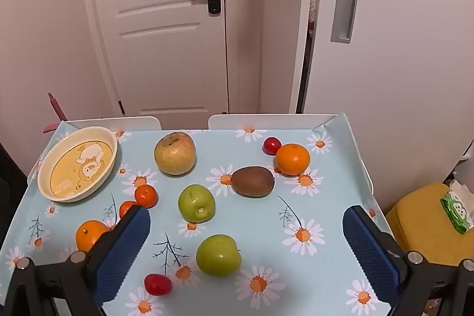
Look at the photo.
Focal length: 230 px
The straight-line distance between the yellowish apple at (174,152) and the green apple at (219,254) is 170mm.
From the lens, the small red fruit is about 403mm away.
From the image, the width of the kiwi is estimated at 66mm.
